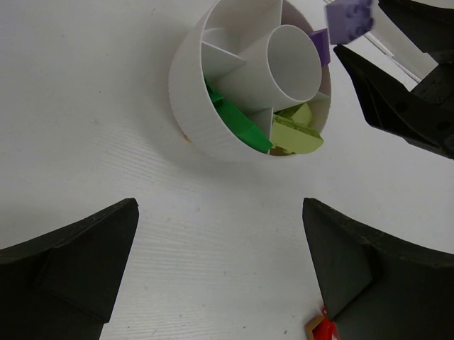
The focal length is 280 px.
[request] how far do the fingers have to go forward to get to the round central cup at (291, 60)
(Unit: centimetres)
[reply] 15.4
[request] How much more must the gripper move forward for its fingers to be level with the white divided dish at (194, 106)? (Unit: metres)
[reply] 0.104
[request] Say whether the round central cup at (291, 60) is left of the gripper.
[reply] no
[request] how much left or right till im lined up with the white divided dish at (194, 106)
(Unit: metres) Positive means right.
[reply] -0.022
